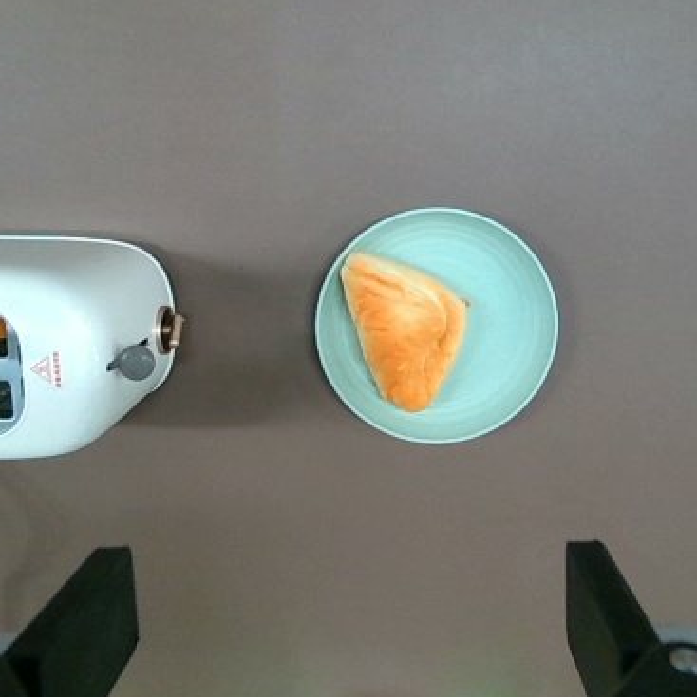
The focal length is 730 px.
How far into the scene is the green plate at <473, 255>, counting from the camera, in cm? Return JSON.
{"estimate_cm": 60.0}
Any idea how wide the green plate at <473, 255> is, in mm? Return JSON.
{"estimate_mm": 198}
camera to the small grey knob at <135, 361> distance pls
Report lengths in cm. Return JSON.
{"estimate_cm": 47.9}
